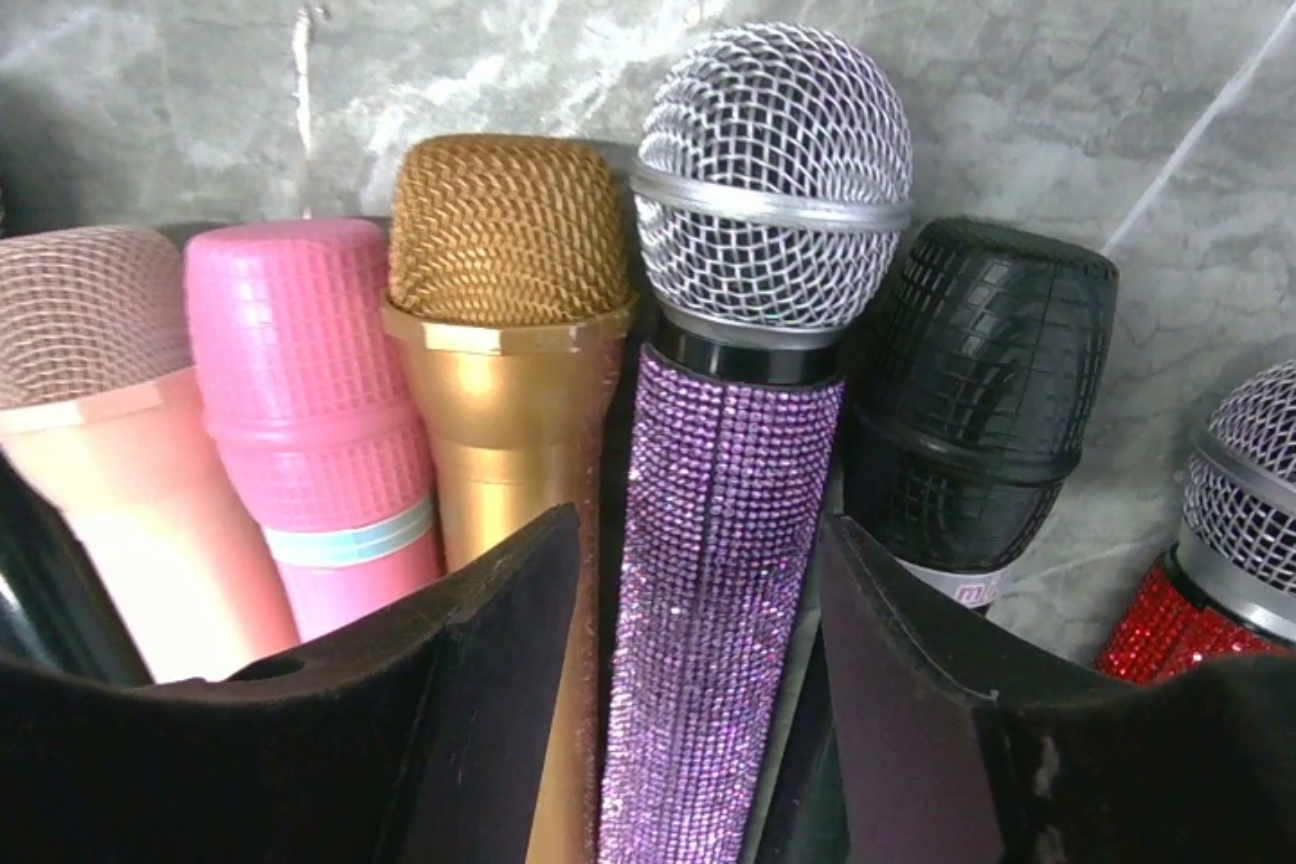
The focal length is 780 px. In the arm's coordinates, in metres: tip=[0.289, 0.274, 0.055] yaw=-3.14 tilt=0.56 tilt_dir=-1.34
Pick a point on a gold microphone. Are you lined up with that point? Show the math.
Gold microphone: pixel (506, 342)
Spot straight below the gripper: (696, 521)
Error right in the image: about -0.033 m
Error up in the image: about 0.036 m
Image right, in the arm's axes = (cos(yaw), sin(yaw)) = (cos(-3.14), sin(-3.14)) = (-1.000, -0.002)
Image up, in the arm's axes = (-sin(yaw), cos(yaw)) = (0.002, -1.000)
Move = error right * image right + error up * image up = -0.033 * (-1.000, -0.002) + 0.036 * (0.002, -1.000) = (0.033, -0.036) m
New position = tip + move = (0.289, 0.274) + (0.033, -0.036) = (0.322, 0.238) m
Distance to move = sqrt(0.033^2 + (-0.036)^2) = 0.049 m
Lined up (within 0.02 m)? 0.049 >= 0.02, so no
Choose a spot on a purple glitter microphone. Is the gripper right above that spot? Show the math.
Purple glitter microphone: pixel (722, 540)
Spot straight below the gripper: (696, 521)
Error right in the image: about 0.005 m
Error up in the image: about -0.003 m
Image right, in the arm's axes = (cos(yaw), sin(yaw)) = (cos(-3.14), sin(-3.14)) = (-1.000, -0.002)
Image up, in the arm's axes = (-sin(yaw), cos(yaw)) = (0.002, -1.000)
Move = error right * image right + error up * image up = 0.005 * (-1.000, -0.002) + (-0.003) * (0.002, -1.000) = (-0.005, 0.003) m
New position = tip + move = (0.289, 0.274) + (-0.005, 0.003) = (0.284, 0.277) m
Distance to move = sqrt((-0.005)^2 + 0.003^2) = 0.006 m
Lined up (within 0.02 m)? 0.006 < 0.02, so yes
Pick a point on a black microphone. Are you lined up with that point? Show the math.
Black microphone: pixel (972, 396)
Spot straight below the gripper: (696, 521)
Error right in the image: about 0.050 m
Error up in the image: about 0.026 m
Image right, in the arm's axes = (cos(yaw), sin(yaw)) = (cos(-3.14), sin(-3.14)) = (-1.000, -0.002)
Image up, in the arm's axes = (-sin(yaw), cos(yaw)) = (0.002, -1.000)
Move = error right * image right + error up * image up = 0.050 * (-1.000, -0.002) + 0.026 * (0.002, -1.000) = (-0.050, -0.026) m
New position = tip + move = (0.289, 0.274) + (-0.050, -0.026) = (0.239, 0.248) m
Distance to move = sqrt((-0.050)^2 + (-0.026)^2) = 0.056 m
Lined up (within 0.02 m)? 0.056 >= 0.02, so no
